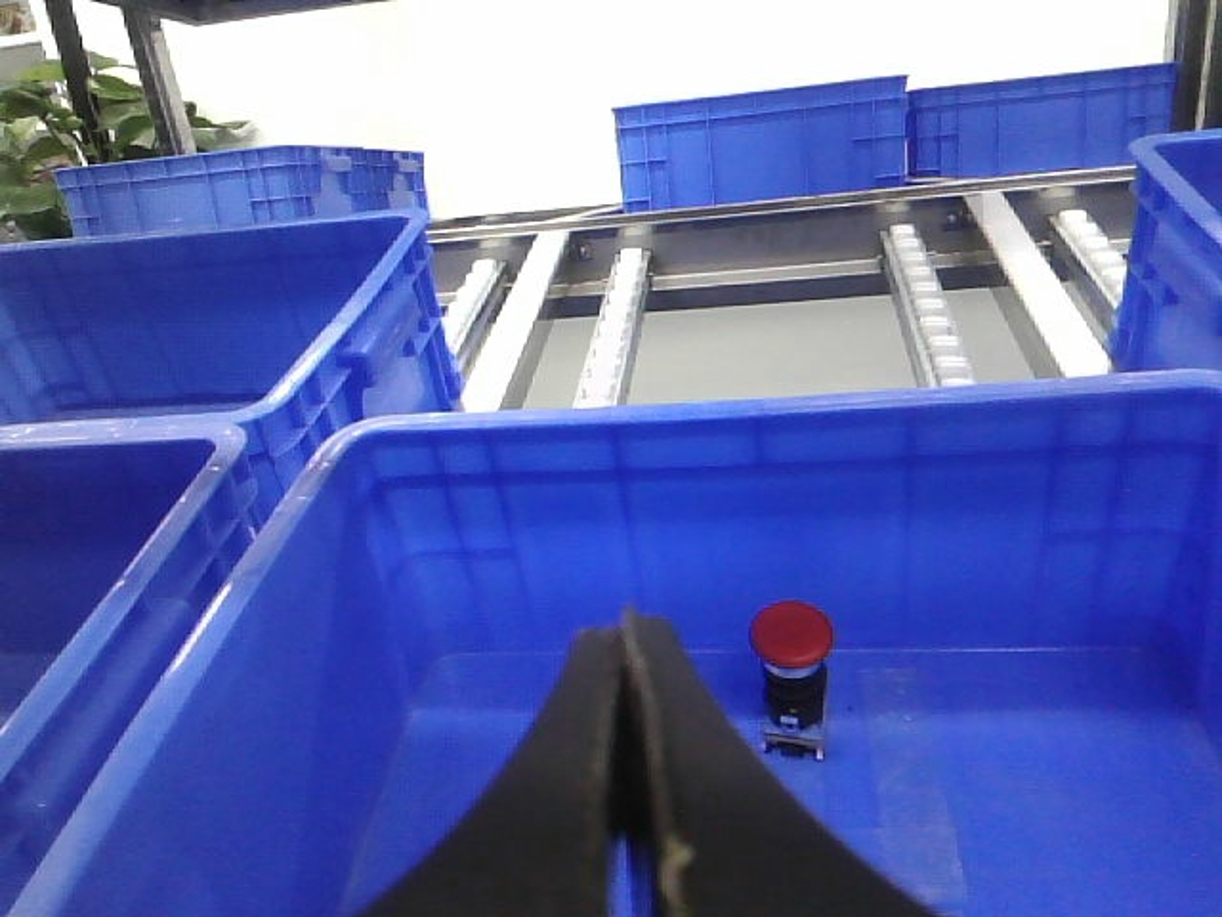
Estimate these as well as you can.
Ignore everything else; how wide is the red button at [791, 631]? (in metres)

0.036 metres wide.

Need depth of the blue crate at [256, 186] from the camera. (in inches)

Somewhere near 61.2 inches.

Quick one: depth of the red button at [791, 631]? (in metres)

I'd estimate 0.437 metres.

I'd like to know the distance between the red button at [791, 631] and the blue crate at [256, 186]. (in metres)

Best guess: 1.389 metres.

